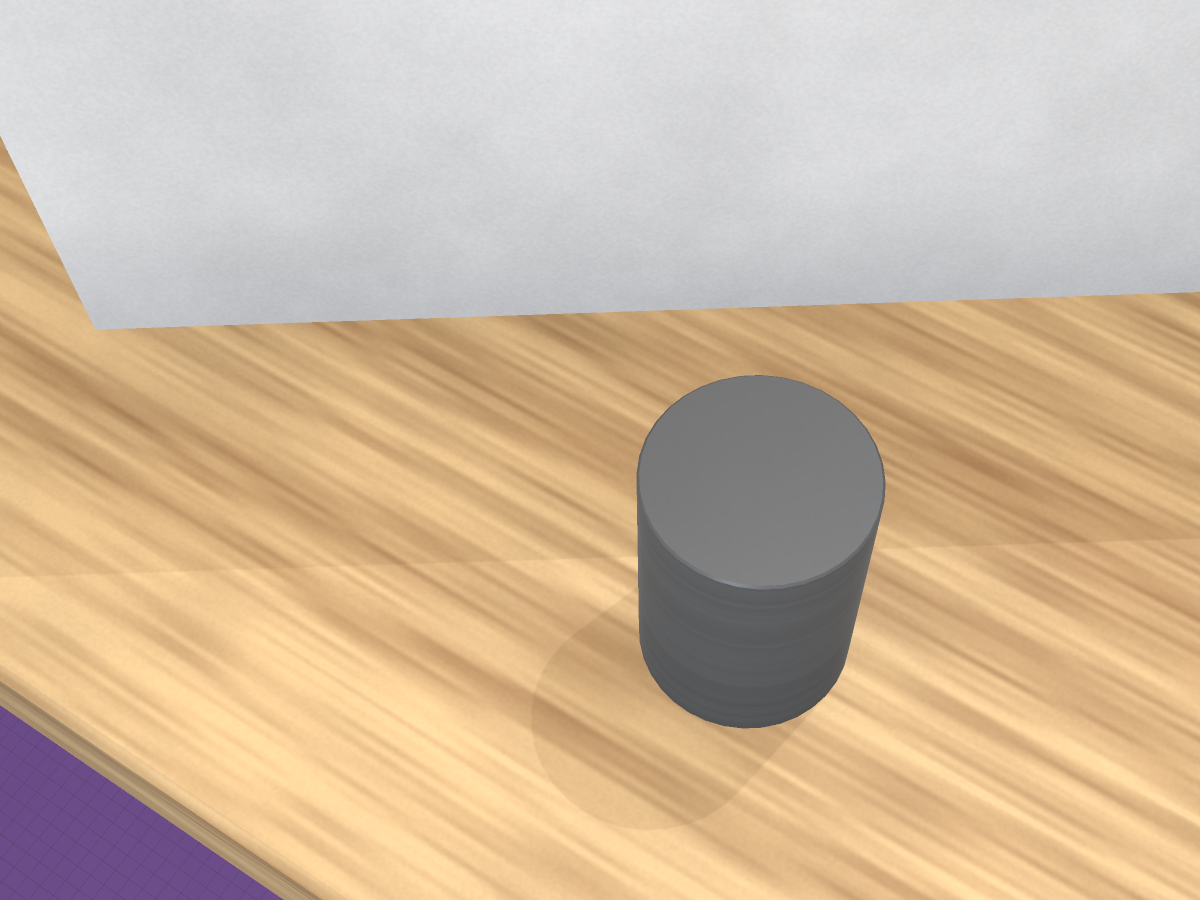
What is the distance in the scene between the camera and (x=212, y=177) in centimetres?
28.2

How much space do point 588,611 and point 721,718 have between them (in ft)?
0.100

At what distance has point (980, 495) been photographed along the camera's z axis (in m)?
0.295

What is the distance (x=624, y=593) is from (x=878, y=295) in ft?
0.256

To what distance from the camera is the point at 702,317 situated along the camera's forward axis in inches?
12.47

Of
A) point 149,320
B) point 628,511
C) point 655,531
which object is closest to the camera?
point 655,531

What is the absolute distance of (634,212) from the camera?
0.293 m

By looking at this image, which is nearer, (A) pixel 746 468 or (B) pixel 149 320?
(A) pixel 746 468

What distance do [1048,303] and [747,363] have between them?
5.9 cm

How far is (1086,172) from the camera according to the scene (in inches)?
11.28

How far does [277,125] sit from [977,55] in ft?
0.370

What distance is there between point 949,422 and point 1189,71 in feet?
0.241

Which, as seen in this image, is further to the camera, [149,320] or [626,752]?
[149,320]

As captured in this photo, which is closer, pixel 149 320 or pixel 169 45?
pixel 169 45

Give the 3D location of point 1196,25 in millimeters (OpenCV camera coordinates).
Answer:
(92, -66, 257)

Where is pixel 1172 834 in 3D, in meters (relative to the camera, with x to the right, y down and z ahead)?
(0.090, 0.061, 0.262)

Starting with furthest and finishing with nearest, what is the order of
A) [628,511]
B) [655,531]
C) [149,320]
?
[149,320], [628,511], [655,531]

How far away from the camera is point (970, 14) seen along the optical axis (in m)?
0.254

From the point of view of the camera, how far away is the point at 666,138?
27.7cm

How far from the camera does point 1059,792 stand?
266 millimetres

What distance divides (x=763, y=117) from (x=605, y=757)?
0.354ft

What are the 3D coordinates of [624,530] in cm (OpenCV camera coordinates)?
(0.4, 1.4, 29.3)

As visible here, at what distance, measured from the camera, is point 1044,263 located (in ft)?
1.011
